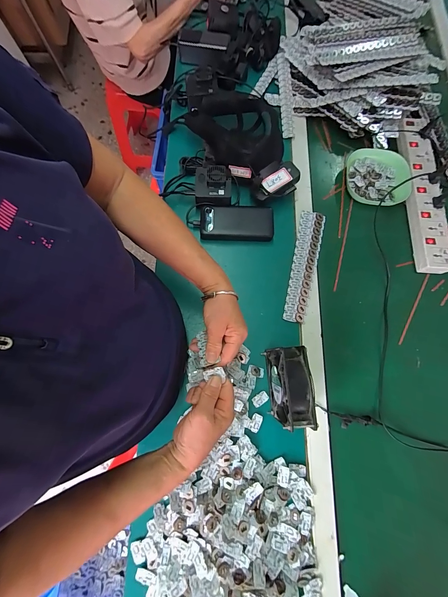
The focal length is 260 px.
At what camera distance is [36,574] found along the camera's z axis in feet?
0.792

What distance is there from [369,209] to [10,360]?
679 mm

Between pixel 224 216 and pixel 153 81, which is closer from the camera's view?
pixel 224 216

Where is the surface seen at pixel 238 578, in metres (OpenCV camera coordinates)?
(0.022, 0.415, 0.391)

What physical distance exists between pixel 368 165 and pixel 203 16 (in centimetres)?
64.4

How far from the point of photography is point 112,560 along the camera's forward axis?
634 mm

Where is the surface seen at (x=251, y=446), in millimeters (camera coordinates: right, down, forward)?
(48, 258, 457)

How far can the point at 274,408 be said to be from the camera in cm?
46.0

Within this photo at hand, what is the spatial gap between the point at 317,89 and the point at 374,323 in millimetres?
560

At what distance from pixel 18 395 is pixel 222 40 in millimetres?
852

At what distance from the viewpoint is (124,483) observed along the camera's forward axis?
0.984 feet

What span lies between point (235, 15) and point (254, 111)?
35.6cm

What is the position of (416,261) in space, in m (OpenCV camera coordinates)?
(0.406, -0.079, 0.549)

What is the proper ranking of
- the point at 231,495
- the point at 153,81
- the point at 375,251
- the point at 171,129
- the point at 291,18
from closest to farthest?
1. the point at 231,495
2. the point at 375,251
3. the point at 171,129
4. the point at 291,18
5. the point at 153,81

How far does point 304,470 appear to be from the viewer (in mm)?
453

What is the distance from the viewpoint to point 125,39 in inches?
26.96

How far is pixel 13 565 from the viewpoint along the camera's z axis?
23.3 centimetres

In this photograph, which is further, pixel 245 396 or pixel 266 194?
pixel 266 194

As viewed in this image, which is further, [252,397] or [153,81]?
[153,81]

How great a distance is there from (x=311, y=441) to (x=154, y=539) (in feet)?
0.996

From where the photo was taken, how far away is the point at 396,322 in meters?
0.533

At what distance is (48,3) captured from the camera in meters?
1.267

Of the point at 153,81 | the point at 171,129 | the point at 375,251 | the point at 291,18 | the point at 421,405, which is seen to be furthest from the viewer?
the point at 153,81
